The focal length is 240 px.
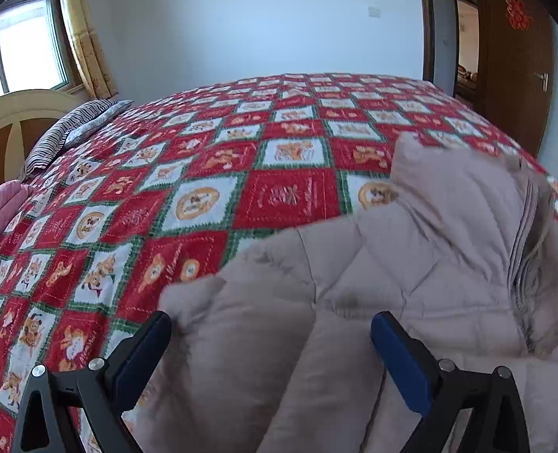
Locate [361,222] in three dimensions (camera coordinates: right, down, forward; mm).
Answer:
(61, -3, 173)

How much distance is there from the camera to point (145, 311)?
0.553ft

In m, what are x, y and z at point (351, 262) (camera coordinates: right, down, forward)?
(0.046, 0.022, 0.149)

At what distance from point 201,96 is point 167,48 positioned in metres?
1.363

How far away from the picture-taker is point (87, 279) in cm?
20.3

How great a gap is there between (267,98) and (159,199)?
1.494 feet

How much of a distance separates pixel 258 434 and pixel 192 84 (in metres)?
2.205

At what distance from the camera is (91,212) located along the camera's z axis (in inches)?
11.68

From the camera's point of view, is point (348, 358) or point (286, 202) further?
point (286, 202)

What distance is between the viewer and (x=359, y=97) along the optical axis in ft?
1.813

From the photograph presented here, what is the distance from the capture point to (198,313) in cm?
11.2

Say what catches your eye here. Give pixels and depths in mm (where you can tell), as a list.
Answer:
- curved headboard (13, 130)
- padded beige jacket (385, 287): 135 mm
- striped pillow (72, 130)

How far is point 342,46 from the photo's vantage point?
147.9 centimetres

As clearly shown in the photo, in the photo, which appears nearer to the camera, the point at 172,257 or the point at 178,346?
the point at 178,346

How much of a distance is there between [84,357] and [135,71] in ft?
7.664

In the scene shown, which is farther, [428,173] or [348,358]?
[428,173]

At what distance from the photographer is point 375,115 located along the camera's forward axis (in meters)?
0.434

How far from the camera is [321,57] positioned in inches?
61.46
